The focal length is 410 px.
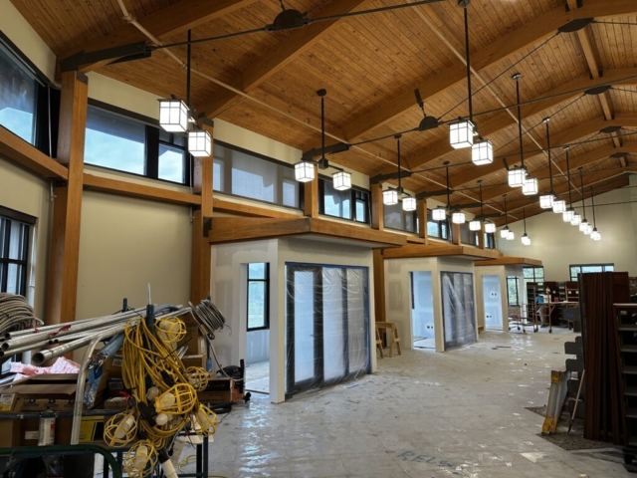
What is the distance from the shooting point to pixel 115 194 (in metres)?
5.75

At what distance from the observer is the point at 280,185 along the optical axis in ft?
28.0

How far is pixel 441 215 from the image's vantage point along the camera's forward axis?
34.6ft

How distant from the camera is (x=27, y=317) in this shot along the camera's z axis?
2916mm

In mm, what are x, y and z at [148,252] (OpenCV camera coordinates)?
(-2571, 204, 6145)

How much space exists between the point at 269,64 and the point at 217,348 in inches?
179

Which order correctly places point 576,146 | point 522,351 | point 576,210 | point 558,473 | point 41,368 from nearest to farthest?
point 558,473 → point 41,368 → point 522,351 → point 576,146 → point 576,210

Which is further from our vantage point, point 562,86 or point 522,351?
point 522,351

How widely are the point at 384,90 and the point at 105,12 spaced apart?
4.85m

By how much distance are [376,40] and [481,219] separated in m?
8.45

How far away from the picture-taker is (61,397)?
2279 mm

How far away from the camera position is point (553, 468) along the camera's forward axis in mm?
3539

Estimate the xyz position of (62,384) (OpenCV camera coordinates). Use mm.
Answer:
(-1590, 905, 2516)

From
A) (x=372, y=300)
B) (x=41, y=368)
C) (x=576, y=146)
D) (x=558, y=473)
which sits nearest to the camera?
(x=558, y=473)

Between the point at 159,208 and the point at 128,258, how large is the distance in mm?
920

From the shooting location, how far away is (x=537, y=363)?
8.24m

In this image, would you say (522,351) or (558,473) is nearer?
(558,473)

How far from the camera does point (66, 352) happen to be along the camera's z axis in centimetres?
205

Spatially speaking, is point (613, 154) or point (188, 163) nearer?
point (188, 163)

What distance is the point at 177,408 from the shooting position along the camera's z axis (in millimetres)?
2133

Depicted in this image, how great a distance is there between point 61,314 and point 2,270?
80cm

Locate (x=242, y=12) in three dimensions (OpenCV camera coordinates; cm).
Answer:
(-99, -296, 529)

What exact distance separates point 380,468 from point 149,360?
2469 mm
